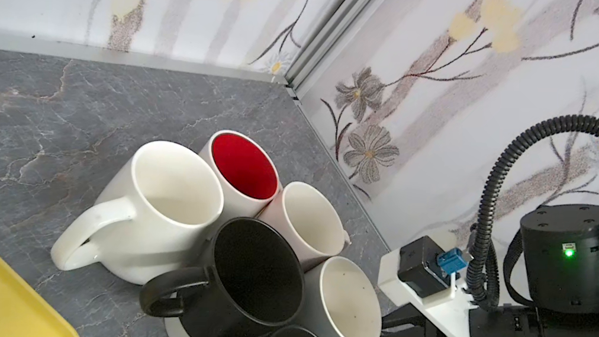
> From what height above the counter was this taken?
31.2cm
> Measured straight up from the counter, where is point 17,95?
0.0cm
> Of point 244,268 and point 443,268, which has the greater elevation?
point 443,268
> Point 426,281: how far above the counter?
18.4cm
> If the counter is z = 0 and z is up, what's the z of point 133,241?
5.5cm
